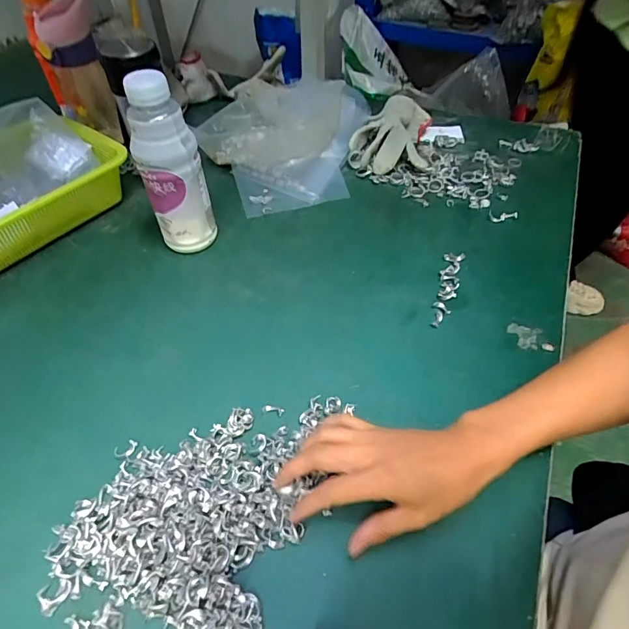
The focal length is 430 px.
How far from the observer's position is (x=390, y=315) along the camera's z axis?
0.47 m

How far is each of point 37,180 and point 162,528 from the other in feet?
1.61

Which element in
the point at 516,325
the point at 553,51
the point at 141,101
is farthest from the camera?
the point at 553,51

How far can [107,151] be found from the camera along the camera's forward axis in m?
0.57

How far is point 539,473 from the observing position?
13.38 inches

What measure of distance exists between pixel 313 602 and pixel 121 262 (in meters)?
0.42

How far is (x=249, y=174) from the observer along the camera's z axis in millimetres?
636

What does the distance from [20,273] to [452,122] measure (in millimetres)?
701

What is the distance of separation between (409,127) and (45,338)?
577 mm

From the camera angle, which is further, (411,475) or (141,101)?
(141,101)

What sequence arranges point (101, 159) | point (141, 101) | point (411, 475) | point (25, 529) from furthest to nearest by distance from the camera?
point (101, 159) > point (141, 101) > point (25, 529) > point (411, 475)

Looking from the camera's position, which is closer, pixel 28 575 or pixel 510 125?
pixel 28 575

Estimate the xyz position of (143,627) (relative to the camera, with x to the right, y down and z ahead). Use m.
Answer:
(-0.115, 0.211, 0.287)

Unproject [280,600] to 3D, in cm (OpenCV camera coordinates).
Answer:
(-2.4, 20.0, 29.8)

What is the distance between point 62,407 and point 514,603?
0.40m

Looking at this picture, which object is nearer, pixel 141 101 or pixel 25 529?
pixel 25 529

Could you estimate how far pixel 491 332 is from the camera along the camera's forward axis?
0.44 metres

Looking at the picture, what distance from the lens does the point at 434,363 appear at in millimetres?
427

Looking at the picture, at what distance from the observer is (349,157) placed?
0.66m

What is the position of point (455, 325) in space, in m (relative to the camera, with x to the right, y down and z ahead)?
(0.150, 0.011, 0.453)

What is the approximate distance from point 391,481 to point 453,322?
21.8 cm

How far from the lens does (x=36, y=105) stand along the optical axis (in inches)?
22.80

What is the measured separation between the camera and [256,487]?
33.4 centimetres
